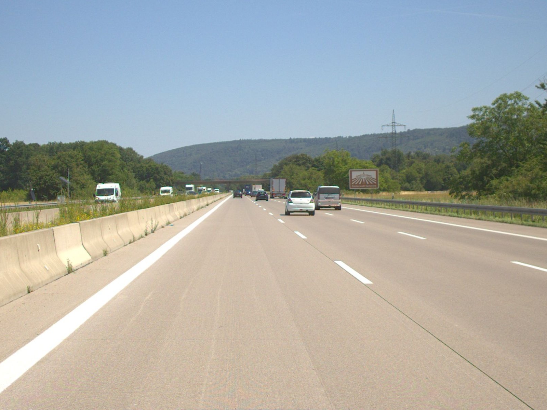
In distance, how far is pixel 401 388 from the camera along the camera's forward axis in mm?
8959

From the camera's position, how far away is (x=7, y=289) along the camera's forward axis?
49.4 feet

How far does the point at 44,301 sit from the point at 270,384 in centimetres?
721

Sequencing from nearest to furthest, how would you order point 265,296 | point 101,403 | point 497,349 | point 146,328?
point 101,403 < point 497,349 < point 146,328 < point 265,296

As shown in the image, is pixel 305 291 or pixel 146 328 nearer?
pixel 146 328

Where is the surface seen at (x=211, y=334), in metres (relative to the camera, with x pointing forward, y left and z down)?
(12.27, 0.65, 1.35)

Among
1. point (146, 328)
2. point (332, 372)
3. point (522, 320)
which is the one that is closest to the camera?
point (332, 372)

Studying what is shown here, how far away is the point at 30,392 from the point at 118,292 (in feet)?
27.0

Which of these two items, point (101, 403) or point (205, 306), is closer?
point (101, 403)

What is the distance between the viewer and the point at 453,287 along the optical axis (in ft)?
59.4

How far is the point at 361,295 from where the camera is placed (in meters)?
16.8

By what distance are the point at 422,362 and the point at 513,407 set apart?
210cm

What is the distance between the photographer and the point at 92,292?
16847 millimetres

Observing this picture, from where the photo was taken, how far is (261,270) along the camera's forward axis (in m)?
21.7

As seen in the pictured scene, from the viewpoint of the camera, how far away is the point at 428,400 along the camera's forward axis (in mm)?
8408

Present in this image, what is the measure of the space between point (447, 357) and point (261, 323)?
10.1 feet

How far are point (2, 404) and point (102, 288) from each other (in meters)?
9.48

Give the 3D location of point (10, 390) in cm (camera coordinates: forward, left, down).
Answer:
(875, 197, 138)

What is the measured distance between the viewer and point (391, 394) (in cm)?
867

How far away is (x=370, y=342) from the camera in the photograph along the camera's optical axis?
1171 centimetres

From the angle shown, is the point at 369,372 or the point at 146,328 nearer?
the point at 369,372

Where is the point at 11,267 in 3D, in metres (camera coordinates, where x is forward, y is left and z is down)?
(15.98, 3.59, 0.85)

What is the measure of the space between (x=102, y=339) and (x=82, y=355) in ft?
3.62
